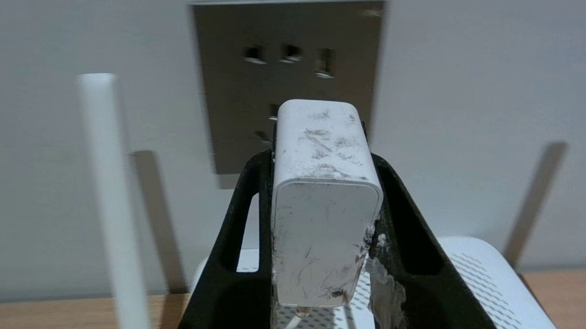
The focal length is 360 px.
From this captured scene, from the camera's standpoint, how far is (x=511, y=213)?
0.802 ft

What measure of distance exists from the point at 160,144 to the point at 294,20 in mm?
96

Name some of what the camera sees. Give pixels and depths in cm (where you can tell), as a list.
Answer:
- white router (485, 286): 21.5 cm
- adapter (324, 224)
- grey wall socket (239, 113): 18.7 cm

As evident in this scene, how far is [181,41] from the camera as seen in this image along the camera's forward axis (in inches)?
6.88

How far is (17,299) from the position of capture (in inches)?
9.73

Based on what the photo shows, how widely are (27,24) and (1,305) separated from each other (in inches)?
7.54

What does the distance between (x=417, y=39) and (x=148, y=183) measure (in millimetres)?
165

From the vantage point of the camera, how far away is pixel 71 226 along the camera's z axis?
0.719 feet

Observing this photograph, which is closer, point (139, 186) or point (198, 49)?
point (198, 49)

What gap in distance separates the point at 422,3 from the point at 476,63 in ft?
0.147

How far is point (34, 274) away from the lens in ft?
0.773

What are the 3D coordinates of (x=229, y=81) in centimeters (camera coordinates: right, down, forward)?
(-3.1, -4.0, 17.8)

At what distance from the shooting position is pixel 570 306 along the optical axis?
9.67 inches

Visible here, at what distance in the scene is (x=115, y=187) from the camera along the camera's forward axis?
0.151 metres

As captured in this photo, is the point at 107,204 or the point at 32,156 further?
the point at 32,156

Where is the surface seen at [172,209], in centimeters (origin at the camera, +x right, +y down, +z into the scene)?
(-7.3, 2.8, 21.9)

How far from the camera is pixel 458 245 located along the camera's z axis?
9.54 inches

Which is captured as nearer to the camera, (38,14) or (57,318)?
(38,14)
